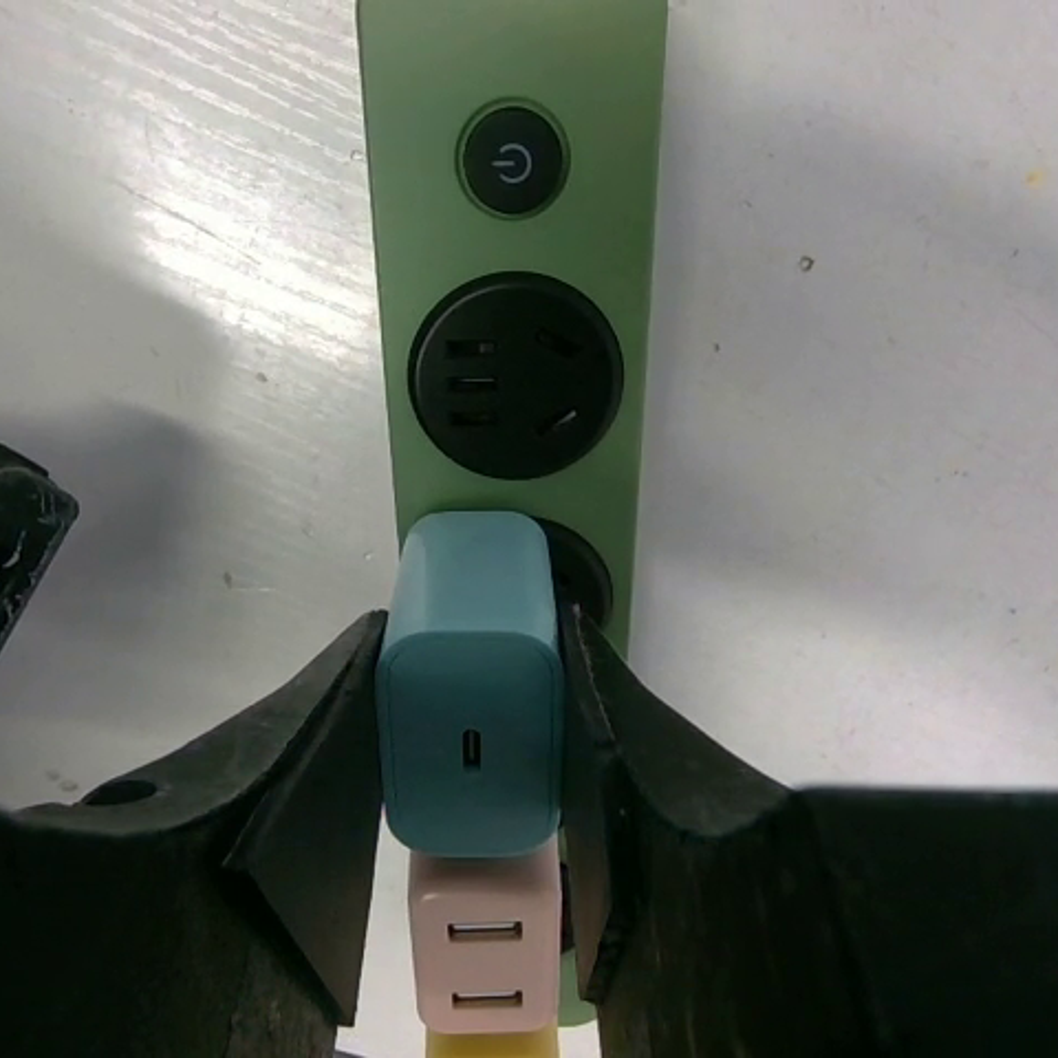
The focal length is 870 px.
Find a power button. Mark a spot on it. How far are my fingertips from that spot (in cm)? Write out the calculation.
Where the fingertips would meet: at (472, 632), depth ≈ 14.9 cm
Power button: at (514, 153), depth ≈ 12.7 cm
Forward = object depth − fingertip depth = 12.7 − 14.9 = -2.2 cm
Right of the fingertips ≈ 0.7 cm
Down from the fingertips ≈ -7.3 cm
Straight-line distance = √(forward² + right² + down²) = √((-2.2)² + 0.7² + (-7.3)²) = 7.7 cm
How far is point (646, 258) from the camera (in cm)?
13.7
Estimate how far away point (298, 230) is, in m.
0.16
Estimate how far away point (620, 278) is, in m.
0.14
